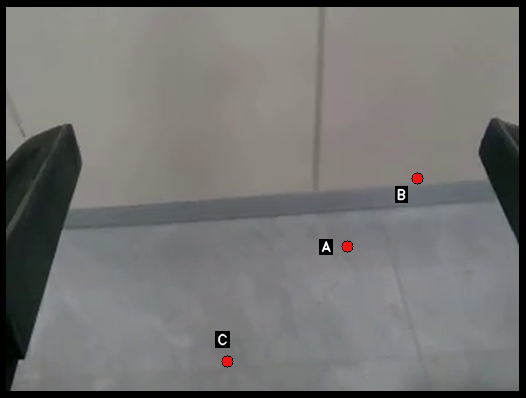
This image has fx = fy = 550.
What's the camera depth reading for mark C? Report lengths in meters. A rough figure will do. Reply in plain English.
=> In camera coordinates, mark C has a depth of 0.77 m.
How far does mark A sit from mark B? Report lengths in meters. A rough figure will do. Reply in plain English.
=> Mark B and mark A sit about 0.16 m from each other.
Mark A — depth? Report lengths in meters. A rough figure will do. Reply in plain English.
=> From where the picture was taken, mark A is about 0.90 m away.
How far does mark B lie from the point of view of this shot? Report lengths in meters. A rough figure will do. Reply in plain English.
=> Along the camera's viewing axis, mark B is 0.84 m out.
